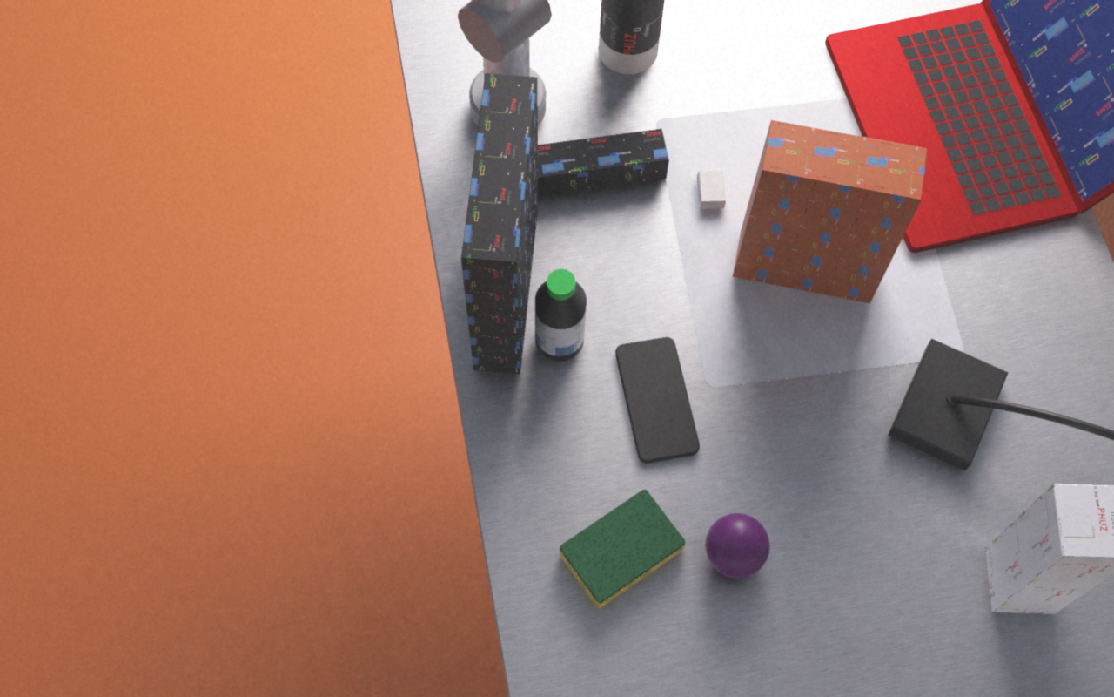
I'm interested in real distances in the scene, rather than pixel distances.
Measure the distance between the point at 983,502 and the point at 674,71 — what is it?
641 mm

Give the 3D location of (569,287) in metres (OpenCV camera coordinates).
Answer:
(0.013, -0.064, 1.422)

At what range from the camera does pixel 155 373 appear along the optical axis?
223.2cm

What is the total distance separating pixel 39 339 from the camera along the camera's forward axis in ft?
7.396

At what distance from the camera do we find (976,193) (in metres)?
1.624

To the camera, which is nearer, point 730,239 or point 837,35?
point 730,239

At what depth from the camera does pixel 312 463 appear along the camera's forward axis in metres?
2.172

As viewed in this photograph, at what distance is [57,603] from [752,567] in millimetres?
1181

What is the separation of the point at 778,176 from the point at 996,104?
45.0 cm

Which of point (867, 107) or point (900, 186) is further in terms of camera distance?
point (867, 107)

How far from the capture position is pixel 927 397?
150.1 centimetres

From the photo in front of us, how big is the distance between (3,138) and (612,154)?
1.321m

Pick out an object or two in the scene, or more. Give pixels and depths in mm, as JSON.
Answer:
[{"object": "block", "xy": [711, 189], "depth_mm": 1617}, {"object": "box", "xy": [601, 161], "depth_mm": 1603}]

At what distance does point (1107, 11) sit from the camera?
1593 mm

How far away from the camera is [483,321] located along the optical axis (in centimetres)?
141.7

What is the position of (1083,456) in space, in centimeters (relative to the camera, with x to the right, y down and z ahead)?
(57.7, 11.8, 150.4)

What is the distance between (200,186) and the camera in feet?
7.796
